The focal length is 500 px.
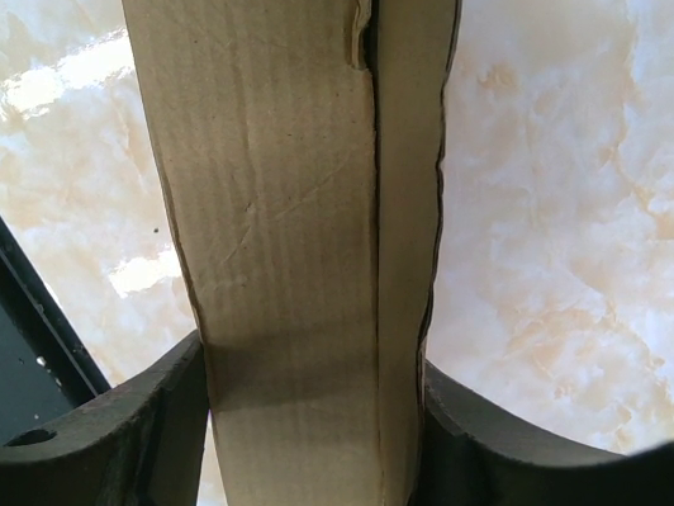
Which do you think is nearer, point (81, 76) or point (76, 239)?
point (81, 76)

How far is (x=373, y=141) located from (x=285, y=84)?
0.072 ft

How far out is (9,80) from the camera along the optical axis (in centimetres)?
17.8

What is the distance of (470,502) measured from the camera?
6.6 cm

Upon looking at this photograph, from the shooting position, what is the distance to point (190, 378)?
107 millimetres

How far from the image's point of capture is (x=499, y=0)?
7.45 inches

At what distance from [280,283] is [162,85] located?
0.052 metres

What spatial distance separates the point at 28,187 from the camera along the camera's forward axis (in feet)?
0.636

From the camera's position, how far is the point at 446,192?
216 millimetres

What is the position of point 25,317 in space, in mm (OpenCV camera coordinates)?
(-141, 29, 215)

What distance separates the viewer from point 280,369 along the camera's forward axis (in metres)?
0.130

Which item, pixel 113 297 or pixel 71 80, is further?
pixel 113 297

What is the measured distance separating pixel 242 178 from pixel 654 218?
0.205 metres

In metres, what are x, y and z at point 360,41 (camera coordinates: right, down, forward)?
(0.005, -0.042, 0.101)

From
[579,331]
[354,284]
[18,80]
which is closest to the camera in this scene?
[354,284]

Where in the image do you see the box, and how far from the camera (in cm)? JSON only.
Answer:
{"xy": [286, 217], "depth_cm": 11.5}

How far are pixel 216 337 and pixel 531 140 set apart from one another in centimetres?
15.6

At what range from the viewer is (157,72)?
0.103 meters
